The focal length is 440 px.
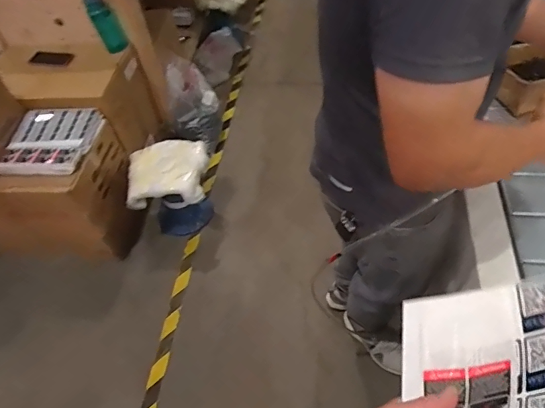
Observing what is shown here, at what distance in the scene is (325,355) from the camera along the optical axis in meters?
1.513

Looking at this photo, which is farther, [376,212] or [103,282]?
[103,282]

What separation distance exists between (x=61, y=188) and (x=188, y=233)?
1.757 ft

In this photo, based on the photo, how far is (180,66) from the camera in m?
1.991

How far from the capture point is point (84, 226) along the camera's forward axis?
1.609m

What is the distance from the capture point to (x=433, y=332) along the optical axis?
396 mm

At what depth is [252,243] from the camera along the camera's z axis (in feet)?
5.670

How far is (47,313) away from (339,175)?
5.159ft

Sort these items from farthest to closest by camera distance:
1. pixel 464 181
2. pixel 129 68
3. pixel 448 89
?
pixel 129 68
pixel 464 181
pixel 448 89

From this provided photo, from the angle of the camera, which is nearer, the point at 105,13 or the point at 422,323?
the point at 422,323

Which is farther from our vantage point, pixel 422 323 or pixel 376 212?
pixel 376 212

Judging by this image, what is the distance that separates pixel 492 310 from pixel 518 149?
243 millimetres

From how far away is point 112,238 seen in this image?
1.694m

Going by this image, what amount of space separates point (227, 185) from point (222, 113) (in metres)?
0.498

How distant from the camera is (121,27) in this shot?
1855 millimetres

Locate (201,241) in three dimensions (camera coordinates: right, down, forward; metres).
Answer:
(-0.290, 0.151, 1.779)

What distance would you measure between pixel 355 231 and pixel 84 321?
4.810 feet

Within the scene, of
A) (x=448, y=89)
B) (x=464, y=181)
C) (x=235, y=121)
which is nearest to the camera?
(x=448, y=89)

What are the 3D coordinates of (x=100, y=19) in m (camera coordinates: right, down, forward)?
(-0.688, -0.739, 1.753)

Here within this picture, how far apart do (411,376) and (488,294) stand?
0.098 meters

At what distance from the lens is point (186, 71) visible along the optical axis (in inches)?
81.22

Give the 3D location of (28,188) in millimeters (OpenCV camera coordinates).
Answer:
(-798, -49, 1435)

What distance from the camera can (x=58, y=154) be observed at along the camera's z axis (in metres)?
1.452
